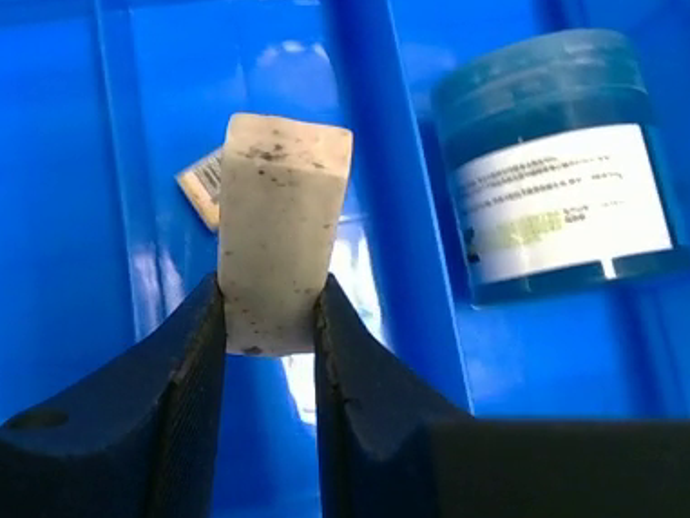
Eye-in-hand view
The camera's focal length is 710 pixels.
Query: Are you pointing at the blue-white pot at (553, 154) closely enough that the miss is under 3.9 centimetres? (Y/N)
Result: N.
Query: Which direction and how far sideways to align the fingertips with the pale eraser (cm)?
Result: Roughly 0.4 centimetres to the right for the pale eraser.
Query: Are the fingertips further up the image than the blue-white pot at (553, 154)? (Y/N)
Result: N.
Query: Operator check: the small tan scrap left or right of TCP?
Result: The small tan scrap? left.
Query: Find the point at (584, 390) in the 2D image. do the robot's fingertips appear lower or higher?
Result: The robot's fingertips are higher in the 2D image.
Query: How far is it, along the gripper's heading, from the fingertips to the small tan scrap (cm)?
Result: The small tan scrap: 7.1 centimetres.
